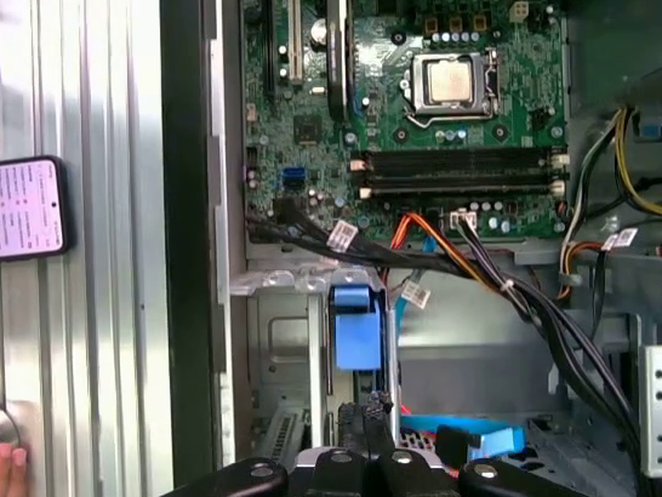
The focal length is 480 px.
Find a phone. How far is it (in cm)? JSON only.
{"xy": [6, 206], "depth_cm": 38.0}
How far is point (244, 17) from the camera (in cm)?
37.0
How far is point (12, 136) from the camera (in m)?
0.392
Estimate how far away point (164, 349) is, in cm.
39.0
